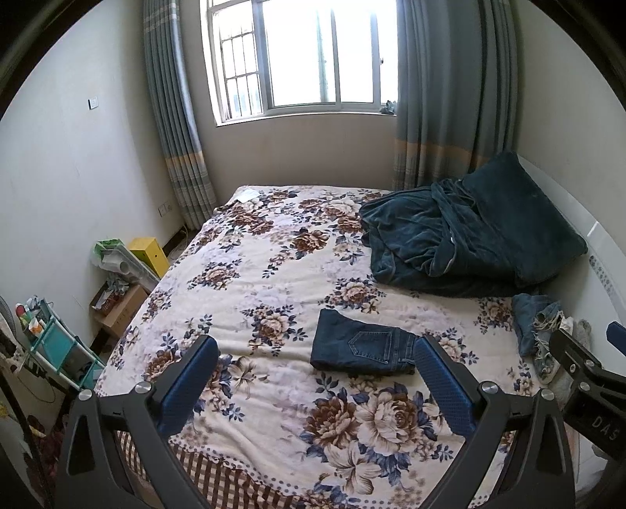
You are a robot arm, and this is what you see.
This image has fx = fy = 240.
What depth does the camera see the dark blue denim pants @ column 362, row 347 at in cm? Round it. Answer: 67 centimetres
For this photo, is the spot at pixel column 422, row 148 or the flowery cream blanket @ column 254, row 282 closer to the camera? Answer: the flowery cream blanket @ column 254, row 282
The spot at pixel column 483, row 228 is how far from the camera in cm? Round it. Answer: 84 centimetres
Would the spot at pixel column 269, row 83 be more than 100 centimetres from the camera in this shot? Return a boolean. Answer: true
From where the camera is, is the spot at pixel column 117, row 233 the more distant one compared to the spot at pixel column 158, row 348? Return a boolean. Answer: true
